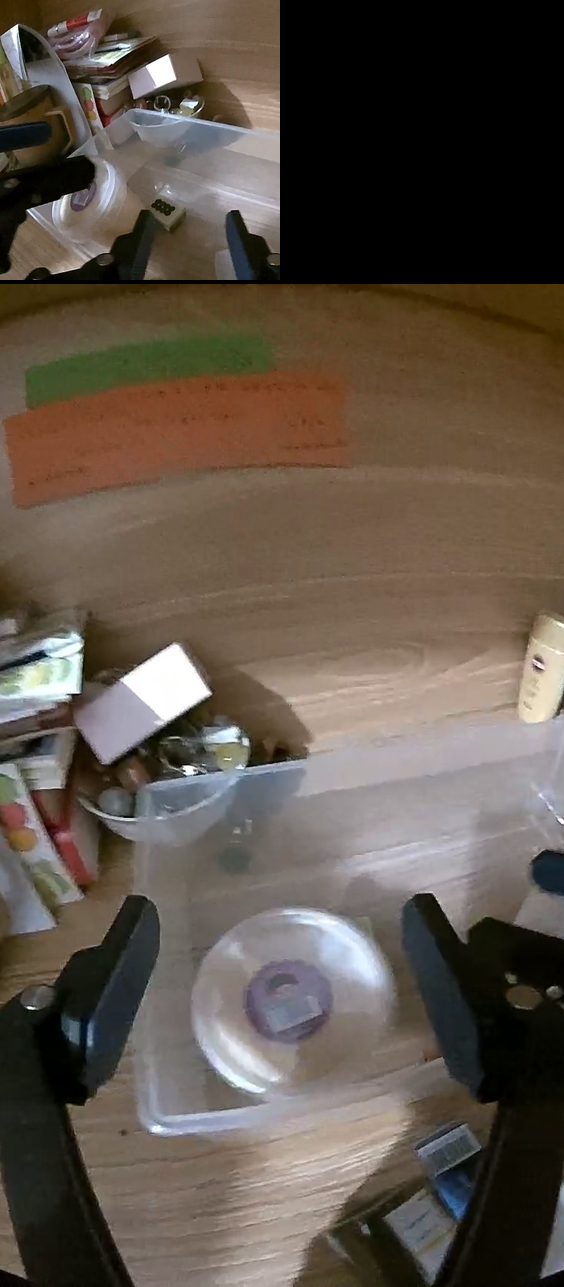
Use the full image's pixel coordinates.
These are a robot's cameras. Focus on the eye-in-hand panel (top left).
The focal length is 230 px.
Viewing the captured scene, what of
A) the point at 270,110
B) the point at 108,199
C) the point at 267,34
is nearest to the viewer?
the point at 108,199

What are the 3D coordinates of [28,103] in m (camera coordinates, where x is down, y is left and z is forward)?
(-0.050, 0.150, 0.274)

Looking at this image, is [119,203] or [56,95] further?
[56,95]

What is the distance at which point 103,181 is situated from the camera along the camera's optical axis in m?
0.163

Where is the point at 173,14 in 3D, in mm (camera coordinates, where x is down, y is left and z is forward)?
(-175, -38, 277)

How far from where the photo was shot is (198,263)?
0.163m

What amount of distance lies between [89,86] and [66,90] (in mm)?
35

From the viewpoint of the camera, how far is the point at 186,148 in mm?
242

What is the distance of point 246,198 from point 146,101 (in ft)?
0.563

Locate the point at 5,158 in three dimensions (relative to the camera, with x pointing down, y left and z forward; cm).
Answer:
(2.7, 25.4, 36.6)

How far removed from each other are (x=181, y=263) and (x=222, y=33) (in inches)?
10.56

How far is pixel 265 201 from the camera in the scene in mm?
194

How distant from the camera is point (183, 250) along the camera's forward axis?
0.586ft

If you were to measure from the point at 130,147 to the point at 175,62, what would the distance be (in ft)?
0.372

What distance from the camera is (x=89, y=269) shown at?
7.6 centimetres

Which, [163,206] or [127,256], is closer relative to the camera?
[127,256]

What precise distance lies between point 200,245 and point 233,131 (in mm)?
106

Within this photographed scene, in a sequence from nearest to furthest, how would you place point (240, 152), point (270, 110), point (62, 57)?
point (240, 152)
point (270, 110)
point (62, 57)

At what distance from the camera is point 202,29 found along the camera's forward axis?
0.267 meters

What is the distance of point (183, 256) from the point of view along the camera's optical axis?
0.568ft

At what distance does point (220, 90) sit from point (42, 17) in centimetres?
41.4

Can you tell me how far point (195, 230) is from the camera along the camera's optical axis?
0.629ft

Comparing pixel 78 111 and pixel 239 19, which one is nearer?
pixel 239 19
